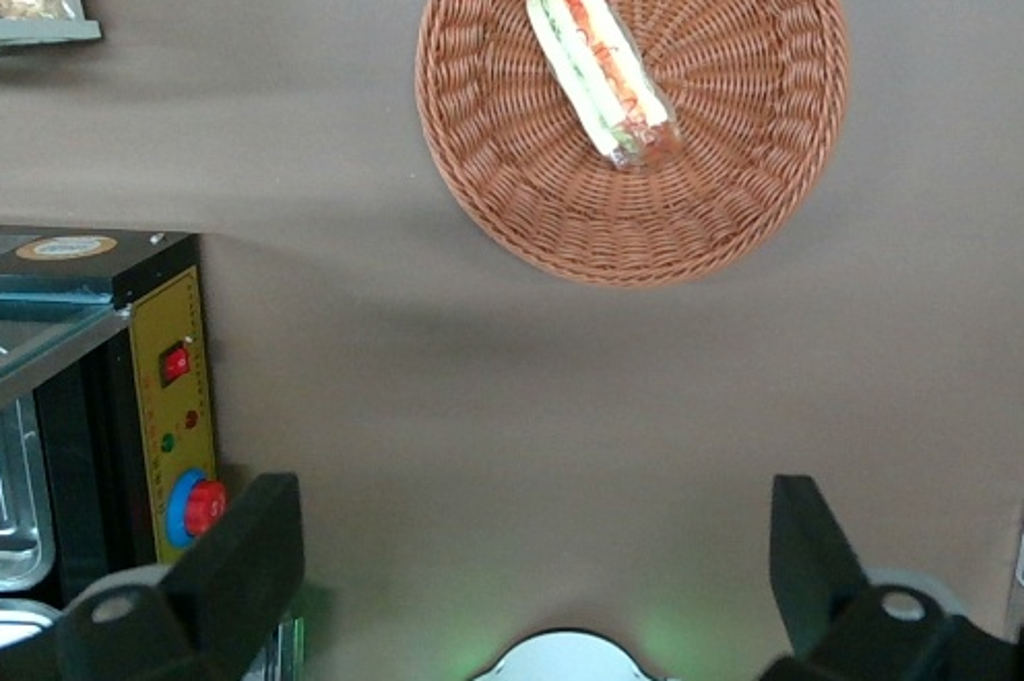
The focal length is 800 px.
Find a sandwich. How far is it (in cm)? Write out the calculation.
Location: (597, 67)
Endpoints: (560, 84), (633, 44)
Span in pixels = √((633 − 560)² + (84 − 44)²) = 83 px
Actual span ≈ 5.2 cm
Depth = focal length × actual span / span in pixels = 800 × 5.2 / 83 = 50.1 cm
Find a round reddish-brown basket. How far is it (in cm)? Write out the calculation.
Location: (740, 137)
Endpoints: (416, 67), (847, 67)
Span in pixels = 847 − 416 = 431 px
Actual span ≈ 29.1 cm
Depth = focal length × actual span / span in pixels = 800 × 29.1 / 431 = 54.0 cm
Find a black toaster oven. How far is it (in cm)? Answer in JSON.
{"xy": [60, 407], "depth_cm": 51.6}
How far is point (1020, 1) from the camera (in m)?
0.58
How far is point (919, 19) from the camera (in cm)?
58.8
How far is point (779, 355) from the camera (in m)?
0.66
